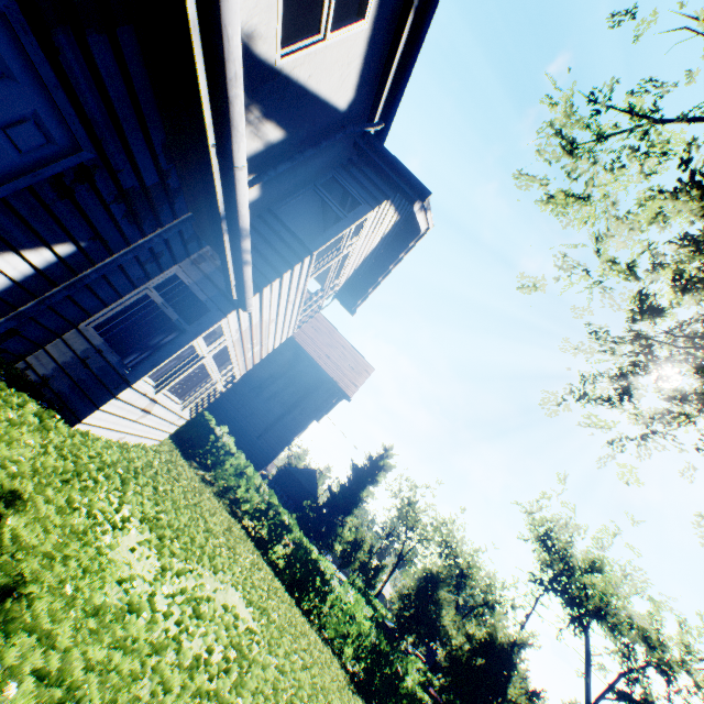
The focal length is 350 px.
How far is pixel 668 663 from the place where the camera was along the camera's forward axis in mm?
27188

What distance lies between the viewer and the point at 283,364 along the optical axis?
18.7 metres

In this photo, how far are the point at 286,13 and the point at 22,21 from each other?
11.4 meters

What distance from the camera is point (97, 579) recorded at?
319cm

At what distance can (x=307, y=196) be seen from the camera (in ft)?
39.2

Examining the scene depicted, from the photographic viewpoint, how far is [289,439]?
57.9 feet

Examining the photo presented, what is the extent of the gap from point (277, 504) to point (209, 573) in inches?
287

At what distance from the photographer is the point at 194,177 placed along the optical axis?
12.9 feet

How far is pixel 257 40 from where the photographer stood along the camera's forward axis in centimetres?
364

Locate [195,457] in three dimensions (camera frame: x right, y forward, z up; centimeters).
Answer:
(-574, 1289, -385)

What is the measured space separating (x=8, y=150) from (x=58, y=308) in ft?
7.11

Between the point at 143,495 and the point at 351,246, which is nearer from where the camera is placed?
the point at 143,495

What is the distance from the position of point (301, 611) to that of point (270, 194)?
494 inches

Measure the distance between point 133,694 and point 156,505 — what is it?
3458mm

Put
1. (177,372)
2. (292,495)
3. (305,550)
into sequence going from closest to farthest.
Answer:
(177,372) → (305,550) → (292,495)

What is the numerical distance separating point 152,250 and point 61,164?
1.77 metres

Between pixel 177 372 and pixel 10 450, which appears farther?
pixel 177 372

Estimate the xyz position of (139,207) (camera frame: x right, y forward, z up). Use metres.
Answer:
(-2.51, 4.16, 1.71)

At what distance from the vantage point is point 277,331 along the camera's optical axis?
8562 millimetres

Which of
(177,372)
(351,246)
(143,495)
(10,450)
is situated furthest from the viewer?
(351,246)

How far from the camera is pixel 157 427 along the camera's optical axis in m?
7.33

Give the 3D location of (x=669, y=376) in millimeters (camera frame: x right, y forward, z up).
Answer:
(12960, 14375, -1011)

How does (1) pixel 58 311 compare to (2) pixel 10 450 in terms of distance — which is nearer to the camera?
(2) pixel 10 450
